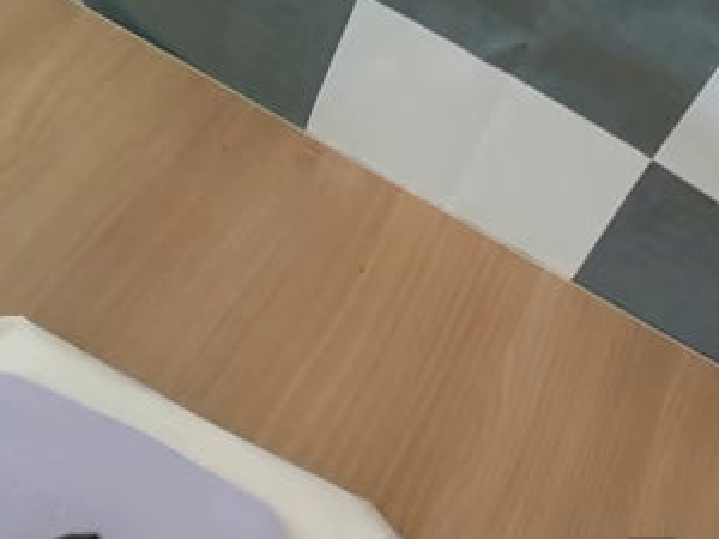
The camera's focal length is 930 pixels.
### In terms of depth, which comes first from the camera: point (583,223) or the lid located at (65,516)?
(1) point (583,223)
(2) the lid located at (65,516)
(2)

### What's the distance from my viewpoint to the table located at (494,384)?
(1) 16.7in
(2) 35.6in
(1)

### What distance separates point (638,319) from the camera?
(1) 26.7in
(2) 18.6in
(2)

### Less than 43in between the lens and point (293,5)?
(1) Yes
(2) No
(1)

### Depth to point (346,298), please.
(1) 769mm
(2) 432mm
(2)

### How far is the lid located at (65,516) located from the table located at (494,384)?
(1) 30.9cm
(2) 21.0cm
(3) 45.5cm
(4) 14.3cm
(2)

